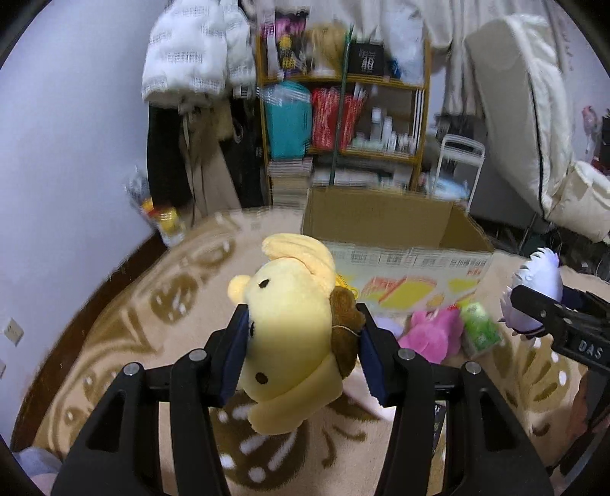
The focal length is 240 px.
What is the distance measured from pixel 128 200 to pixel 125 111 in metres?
0.432

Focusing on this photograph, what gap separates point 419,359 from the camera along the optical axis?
69mm

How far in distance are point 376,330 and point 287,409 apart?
52 millimetres

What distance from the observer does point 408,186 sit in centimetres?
100.0

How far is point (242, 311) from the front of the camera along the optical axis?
10.6cm

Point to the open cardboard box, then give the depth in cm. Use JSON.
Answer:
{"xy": [385, 229], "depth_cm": 36.9}

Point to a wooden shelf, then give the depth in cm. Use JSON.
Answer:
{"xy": [375, 154], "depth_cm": 89.5}

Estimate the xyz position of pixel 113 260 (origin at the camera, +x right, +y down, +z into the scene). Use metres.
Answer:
(-0.909, 0.057, 0.867)

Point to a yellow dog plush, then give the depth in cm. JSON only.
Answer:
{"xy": [286, 328], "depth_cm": 9.5}

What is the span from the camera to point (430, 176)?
826 millimetres

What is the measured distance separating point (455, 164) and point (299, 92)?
789mm

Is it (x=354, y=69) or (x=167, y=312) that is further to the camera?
(x=354, y=69)

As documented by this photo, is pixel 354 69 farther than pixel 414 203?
Yes

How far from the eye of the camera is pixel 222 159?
934 millimetres

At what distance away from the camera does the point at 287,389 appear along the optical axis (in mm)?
88

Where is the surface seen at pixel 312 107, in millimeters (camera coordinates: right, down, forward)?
(42, -573, 831)

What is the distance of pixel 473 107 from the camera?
706 millimetres

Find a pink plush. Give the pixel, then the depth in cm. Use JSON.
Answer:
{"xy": [435, 332], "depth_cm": 21.7}

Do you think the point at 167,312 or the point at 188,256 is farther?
the point at 188,256

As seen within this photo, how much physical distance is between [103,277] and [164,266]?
0.790 metres

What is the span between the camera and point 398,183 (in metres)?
1.015
